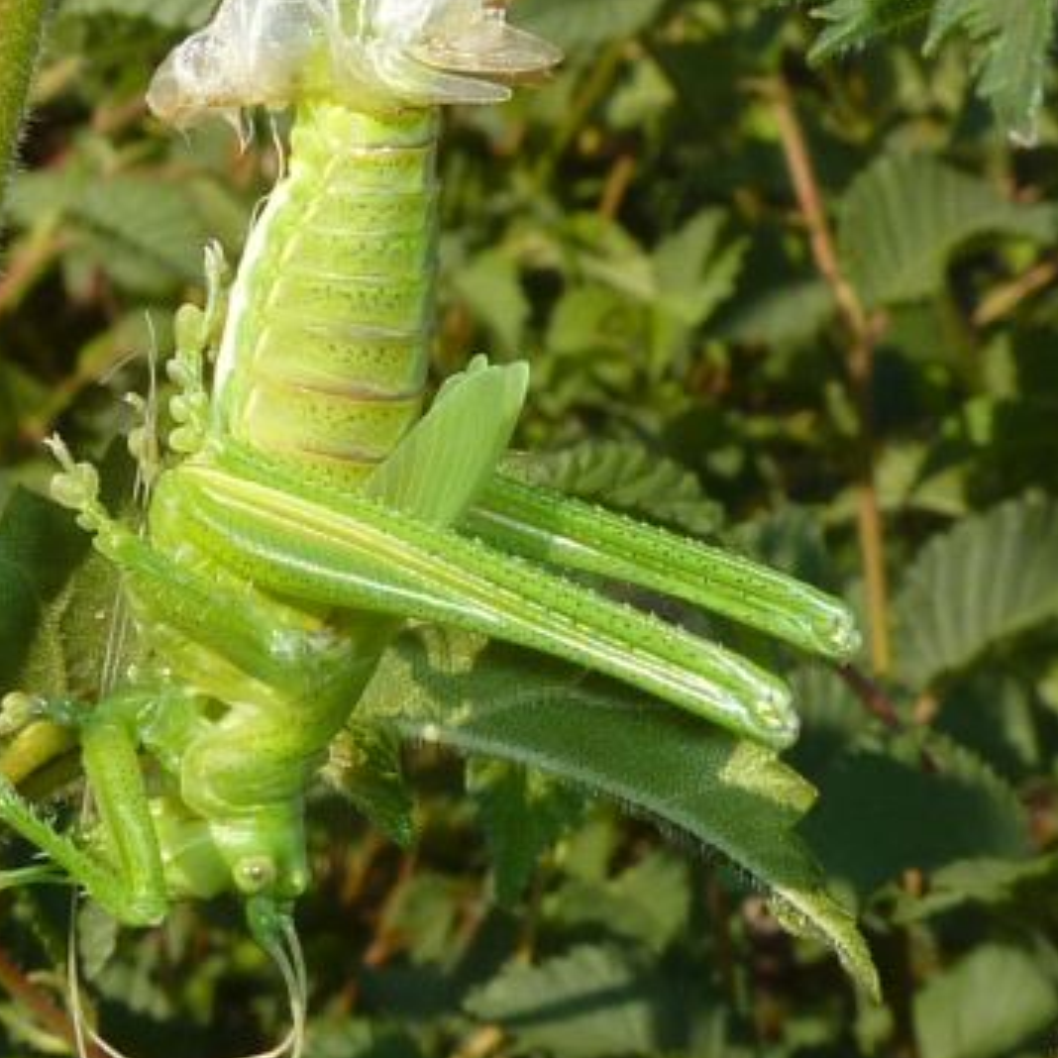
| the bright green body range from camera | 4.6 inches |
